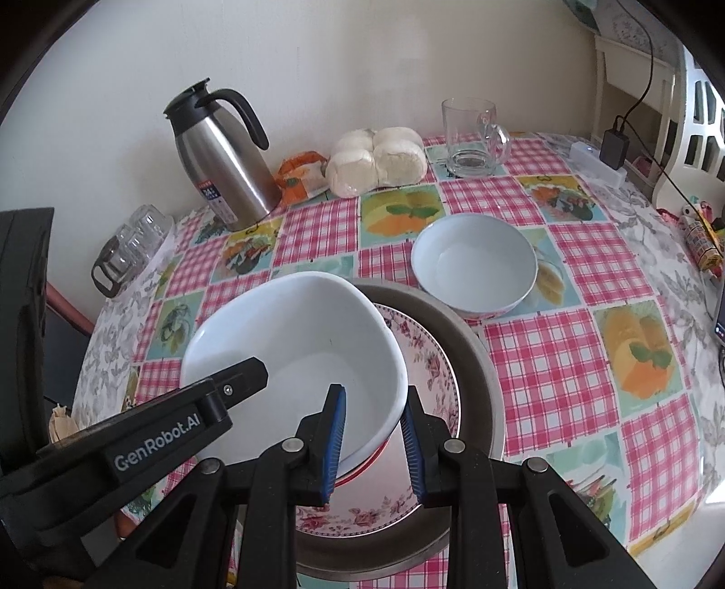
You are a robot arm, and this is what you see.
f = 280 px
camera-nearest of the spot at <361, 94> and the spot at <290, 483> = the spot at <290, 483>
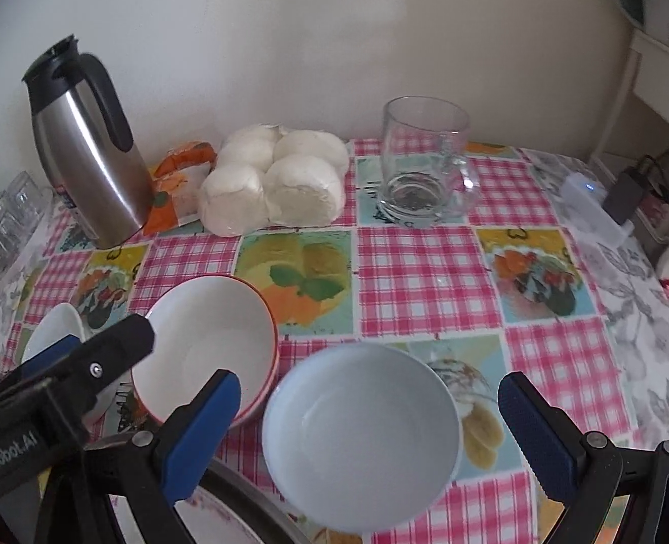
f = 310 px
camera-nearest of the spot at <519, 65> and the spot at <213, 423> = the spot at <213, 423>
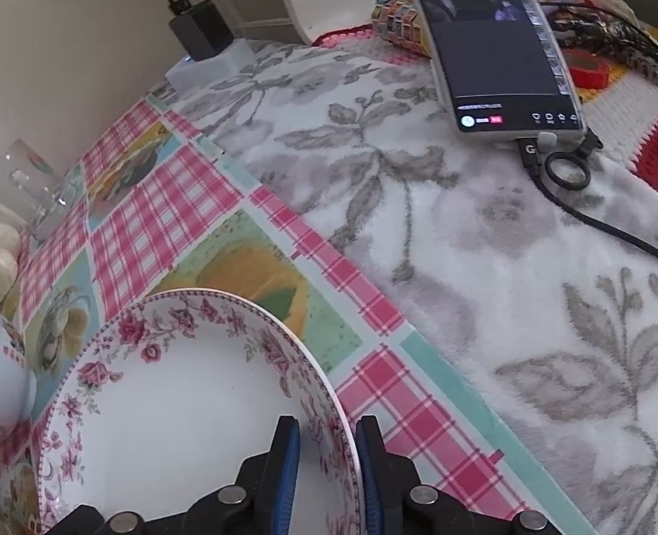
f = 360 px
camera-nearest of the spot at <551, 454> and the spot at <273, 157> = the spot at <551, 454>
